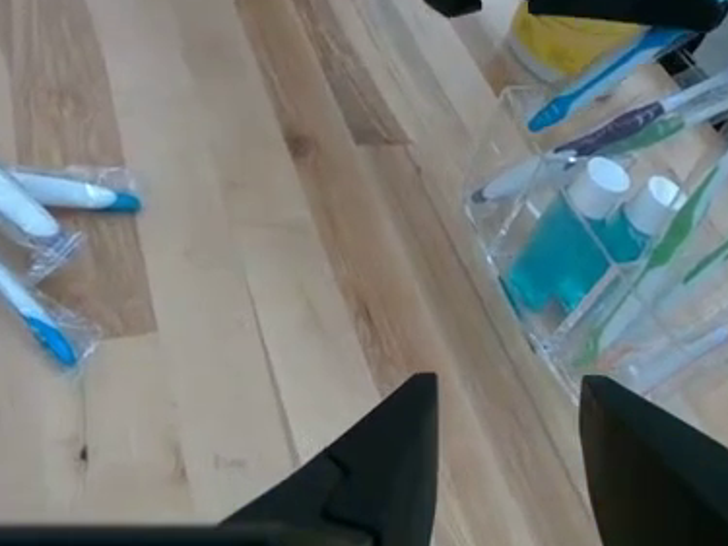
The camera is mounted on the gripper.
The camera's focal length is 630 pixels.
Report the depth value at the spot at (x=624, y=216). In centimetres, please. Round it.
29 cm
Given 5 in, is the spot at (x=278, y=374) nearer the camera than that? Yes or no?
no
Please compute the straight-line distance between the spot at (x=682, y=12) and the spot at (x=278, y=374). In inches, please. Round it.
9 in
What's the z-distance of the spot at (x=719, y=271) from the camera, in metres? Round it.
0.27 m
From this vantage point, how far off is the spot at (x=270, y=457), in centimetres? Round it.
26 cm
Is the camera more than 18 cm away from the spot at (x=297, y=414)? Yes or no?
yes
